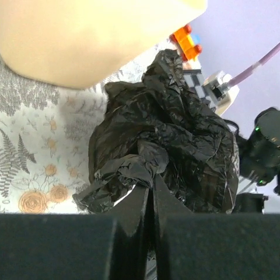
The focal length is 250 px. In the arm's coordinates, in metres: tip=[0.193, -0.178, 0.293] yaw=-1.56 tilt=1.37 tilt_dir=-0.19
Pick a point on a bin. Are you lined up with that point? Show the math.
Bin: pixel (82, 41)
Spot straight below the gripper: (8, 216)
Gap right in the picture ≈ 0.001 m
Gap up in the picture ≈ 0.207 m
Picture right, in the arm's axes = (cos(yaw), sin(yaw)) = (cos(-1.56), sin(-1.56)) = (0.011, -1.000)
Picture up, in the arm's axes = (-sin(yaw), cos(yaw)) = (1.000, 0.011)
Move = gap right * picture right + gap up * picture up = 0.001 * (0.011, -1.000) + 0.207 * (1.000, 0.011) = (0.207, 0.001) m
New position = tip + move = (0.193, -0.178) + (0.207, 0.001) = (0.400, -0.177) m
Distance to move = sqrt(0.207^2 + 0.001^2) = 0.207 m
Lined up (within 0.02 m)? 0.207 >= 0.02, so no
